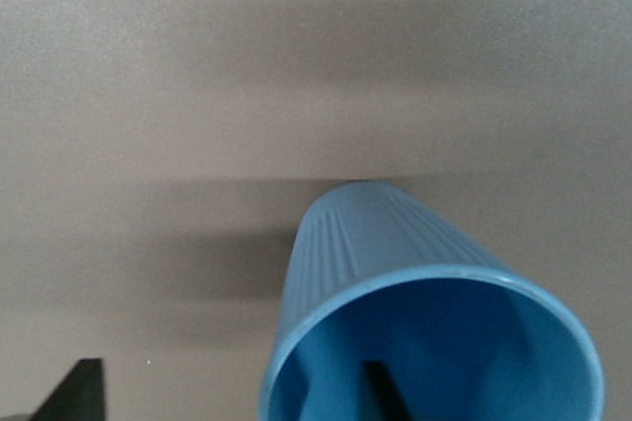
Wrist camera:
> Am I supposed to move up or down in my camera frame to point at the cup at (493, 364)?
up
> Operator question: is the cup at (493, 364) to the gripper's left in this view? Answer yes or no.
no
